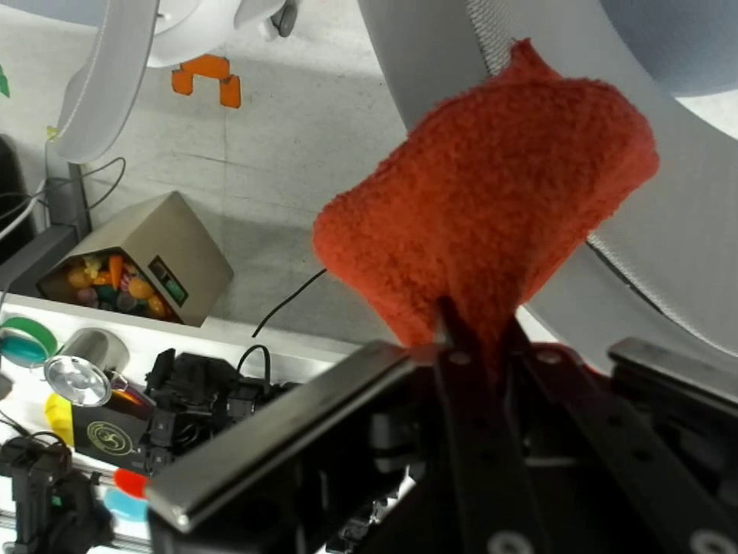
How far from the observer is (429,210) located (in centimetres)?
15.6

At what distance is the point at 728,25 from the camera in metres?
0.579

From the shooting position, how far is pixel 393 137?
1.248m

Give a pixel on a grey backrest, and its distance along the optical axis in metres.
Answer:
[717, 230], 0.370 metres

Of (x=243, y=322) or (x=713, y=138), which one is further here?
(x=243, y=322)

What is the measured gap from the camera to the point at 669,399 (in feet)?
0.390

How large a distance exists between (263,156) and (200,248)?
28.8 centimetres

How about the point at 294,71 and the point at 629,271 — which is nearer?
the point at 629,271

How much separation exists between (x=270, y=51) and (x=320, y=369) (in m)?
0.731

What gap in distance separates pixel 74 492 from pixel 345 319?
0.752 m

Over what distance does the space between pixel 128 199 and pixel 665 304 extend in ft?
4.560

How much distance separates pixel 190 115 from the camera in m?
1.292

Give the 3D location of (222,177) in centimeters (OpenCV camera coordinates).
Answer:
(-35.3, -24.0, 136.6)

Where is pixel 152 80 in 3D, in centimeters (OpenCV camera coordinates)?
(-47.9, -43.6, 126.0)

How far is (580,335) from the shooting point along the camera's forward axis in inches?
10.82

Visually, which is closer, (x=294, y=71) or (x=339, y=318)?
(x=294, y=71)

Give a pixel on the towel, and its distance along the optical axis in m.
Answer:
(486, 185), 0.152 m

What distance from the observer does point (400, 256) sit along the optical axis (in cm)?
15.9

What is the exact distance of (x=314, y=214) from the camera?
138.4cm
